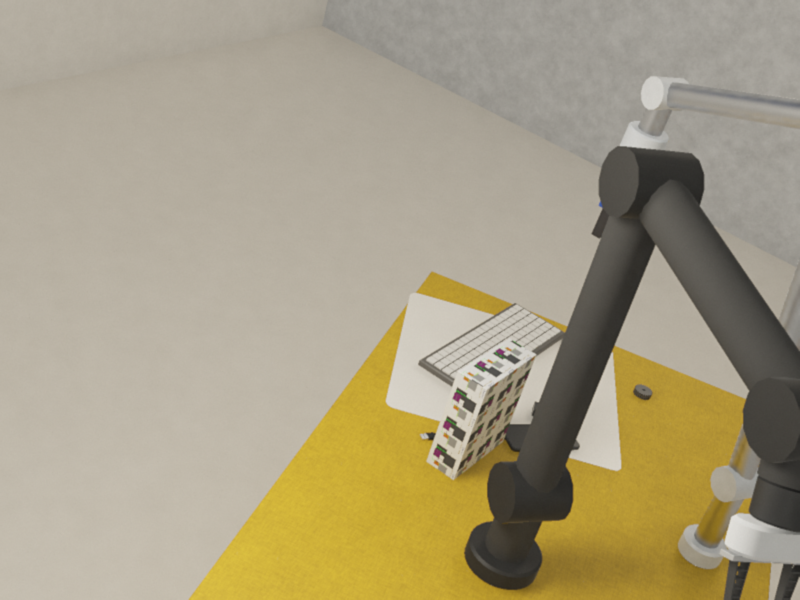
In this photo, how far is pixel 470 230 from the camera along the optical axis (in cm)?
458.5

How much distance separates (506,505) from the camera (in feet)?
5.342

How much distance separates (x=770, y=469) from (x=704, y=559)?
27.46 inches

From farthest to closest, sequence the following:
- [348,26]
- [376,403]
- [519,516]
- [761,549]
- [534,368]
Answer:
1. [348,26]
2. [534,368]
3. [376,403]
4. [519,516]
5. [761,549]

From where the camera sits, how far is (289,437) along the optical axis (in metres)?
3.223

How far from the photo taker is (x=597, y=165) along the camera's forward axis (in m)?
5.497

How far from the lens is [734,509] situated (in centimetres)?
179.9

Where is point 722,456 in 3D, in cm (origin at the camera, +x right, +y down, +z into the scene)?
(61.1, 29.6, 213.5)

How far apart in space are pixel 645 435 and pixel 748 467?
378 mm

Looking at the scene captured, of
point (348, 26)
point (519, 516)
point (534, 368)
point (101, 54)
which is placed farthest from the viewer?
point (348, 26)

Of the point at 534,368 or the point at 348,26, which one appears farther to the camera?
the point at 348,26

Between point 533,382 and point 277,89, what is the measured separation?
3418mm

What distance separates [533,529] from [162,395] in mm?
1801

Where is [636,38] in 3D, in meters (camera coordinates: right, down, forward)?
(1.087, -1.202, 5.183)

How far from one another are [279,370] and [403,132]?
2.067m

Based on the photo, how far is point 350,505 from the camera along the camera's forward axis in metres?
1.765

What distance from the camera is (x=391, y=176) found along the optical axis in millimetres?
4820

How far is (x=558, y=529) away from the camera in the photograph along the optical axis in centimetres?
184.1

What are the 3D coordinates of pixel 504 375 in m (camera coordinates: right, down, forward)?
(0.169, 0.122, 1.822)

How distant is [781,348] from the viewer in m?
1.217

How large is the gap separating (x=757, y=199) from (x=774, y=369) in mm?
4108

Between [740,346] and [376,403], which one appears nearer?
[740,346]

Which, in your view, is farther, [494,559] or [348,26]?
[348,26]
